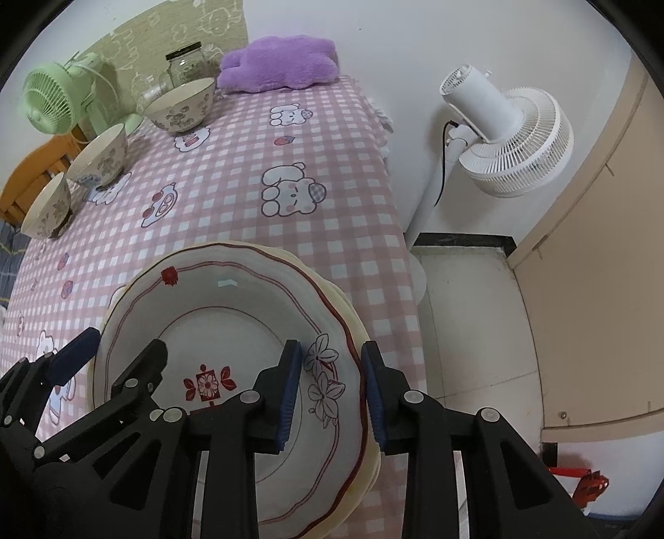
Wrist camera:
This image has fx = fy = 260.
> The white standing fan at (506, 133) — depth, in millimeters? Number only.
321
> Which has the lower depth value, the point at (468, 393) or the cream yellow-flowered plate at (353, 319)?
cream yellow-flowered plate at (353, 319)
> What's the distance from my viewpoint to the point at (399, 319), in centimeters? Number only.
17.5
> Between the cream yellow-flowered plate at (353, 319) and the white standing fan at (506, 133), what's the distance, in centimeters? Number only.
47.5
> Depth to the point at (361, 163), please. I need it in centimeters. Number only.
25.0
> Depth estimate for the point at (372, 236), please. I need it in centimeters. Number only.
20.7
